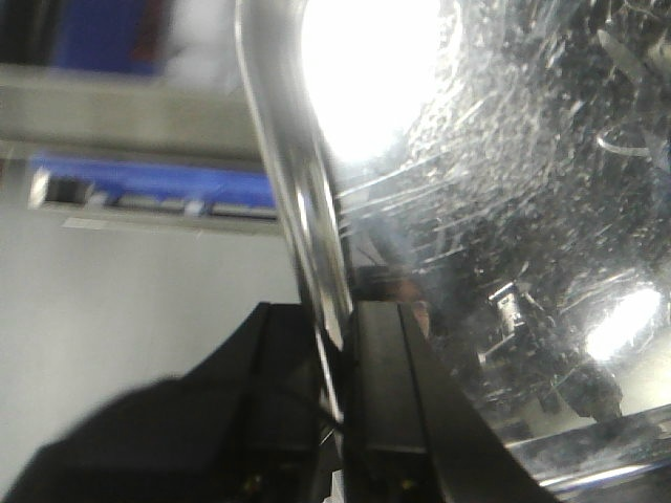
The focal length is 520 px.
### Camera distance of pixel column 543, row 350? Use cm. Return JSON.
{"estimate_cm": 17.0}

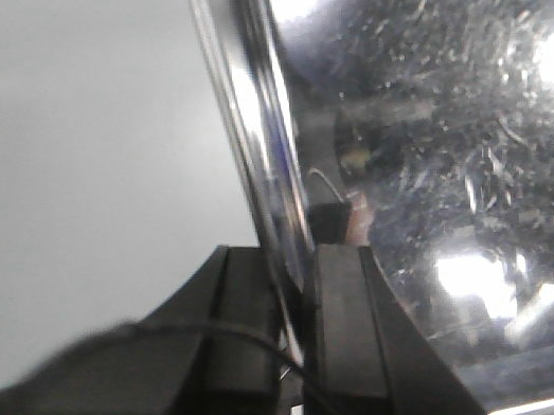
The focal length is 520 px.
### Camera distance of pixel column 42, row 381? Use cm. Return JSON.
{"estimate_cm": 6.6}

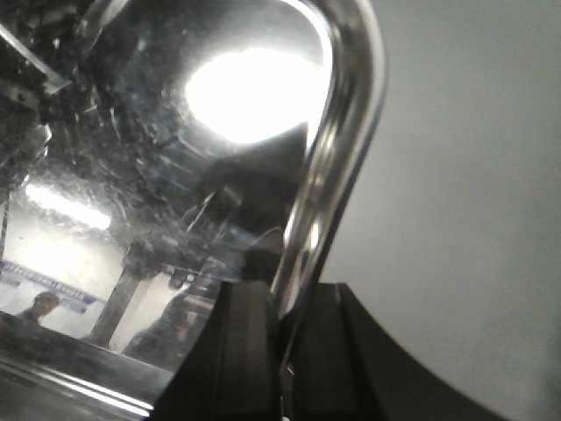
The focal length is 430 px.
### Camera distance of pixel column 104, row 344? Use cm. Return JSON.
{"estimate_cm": 19.3}

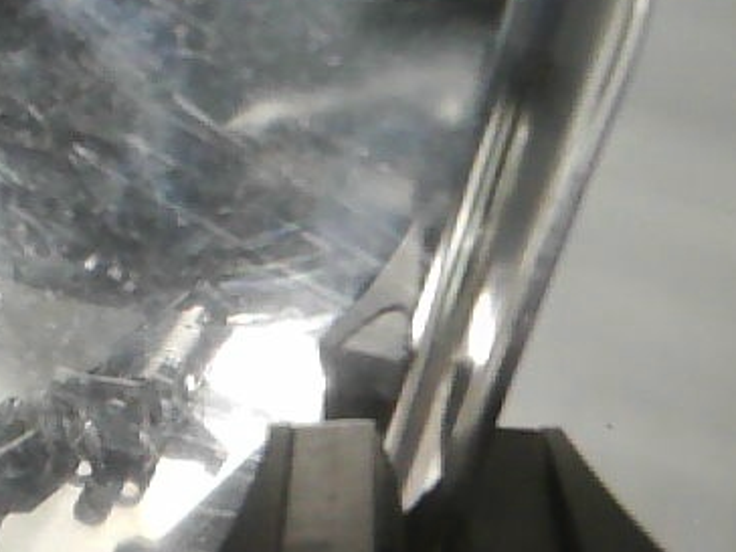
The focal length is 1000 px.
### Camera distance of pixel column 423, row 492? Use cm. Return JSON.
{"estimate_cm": 10.8}

